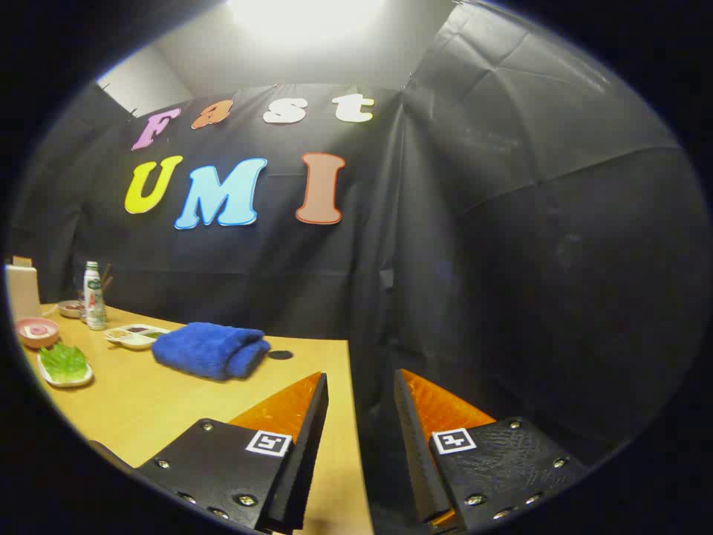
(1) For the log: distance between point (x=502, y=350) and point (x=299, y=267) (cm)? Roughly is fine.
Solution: Just about 58 centimeters.
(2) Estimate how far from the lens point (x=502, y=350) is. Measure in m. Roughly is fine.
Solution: The camera is 0.44 meters from point (x=502, y=350).
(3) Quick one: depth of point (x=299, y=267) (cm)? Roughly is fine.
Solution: 67 centimeters from the camera.
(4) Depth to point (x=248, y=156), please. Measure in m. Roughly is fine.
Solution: I'd estimate 0.66 meters.
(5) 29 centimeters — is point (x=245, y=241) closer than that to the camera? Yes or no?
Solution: No.
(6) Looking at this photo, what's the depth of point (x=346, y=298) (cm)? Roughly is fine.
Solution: Its depth is about 68 centimeters.
